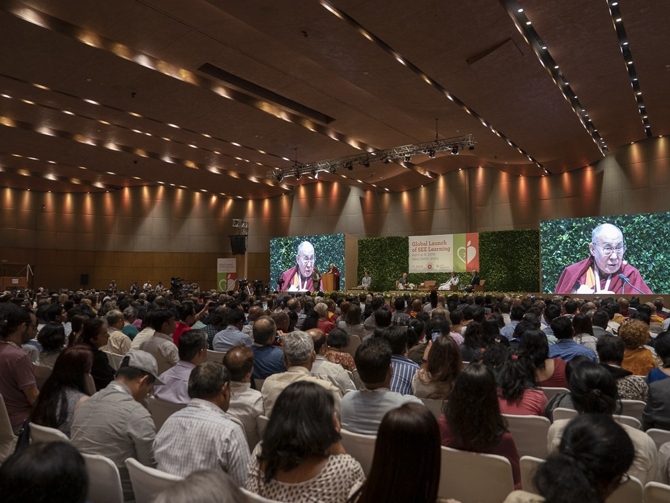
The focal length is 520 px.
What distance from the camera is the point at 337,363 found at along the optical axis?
4.16 metres

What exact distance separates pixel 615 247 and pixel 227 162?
13124mm

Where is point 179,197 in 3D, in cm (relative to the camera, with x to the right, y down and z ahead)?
(-740, -256, 2454)

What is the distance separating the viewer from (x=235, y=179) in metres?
21.3

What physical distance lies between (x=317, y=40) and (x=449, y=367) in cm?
773

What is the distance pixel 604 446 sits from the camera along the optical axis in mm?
1470

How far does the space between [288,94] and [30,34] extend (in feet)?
18.2

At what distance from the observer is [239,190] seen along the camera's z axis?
23.2 metres

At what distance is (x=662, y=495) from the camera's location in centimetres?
173

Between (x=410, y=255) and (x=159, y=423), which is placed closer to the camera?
(x=159, y=423)

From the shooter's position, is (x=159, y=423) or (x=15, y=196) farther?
(x=15, y=196)

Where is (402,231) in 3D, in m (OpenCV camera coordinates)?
(2.84, -0.82, 21.90)

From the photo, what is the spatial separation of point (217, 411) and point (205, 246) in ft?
75.9

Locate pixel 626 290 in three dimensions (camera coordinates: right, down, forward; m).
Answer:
(8.69, 1.16, 15.59)

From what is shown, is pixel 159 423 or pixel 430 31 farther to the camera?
pixel 430 31

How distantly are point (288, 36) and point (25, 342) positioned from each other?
6991 millimetres

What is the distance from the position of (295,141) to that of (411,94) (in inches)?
202

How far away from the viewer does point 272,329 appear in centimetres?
433

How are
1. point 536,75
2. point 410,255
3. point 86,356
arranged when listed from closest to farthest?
point 86,356 → point 536,75 → point 410,255

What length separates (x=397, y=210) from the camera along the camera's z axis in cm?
2216

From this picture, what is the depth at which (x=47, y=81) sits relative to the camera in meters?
11.2

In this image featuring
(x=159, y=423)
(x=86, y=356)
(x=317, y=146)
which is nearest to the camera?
(x=86, y=356)

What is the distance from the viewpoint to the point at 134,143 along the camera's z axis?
640 inches
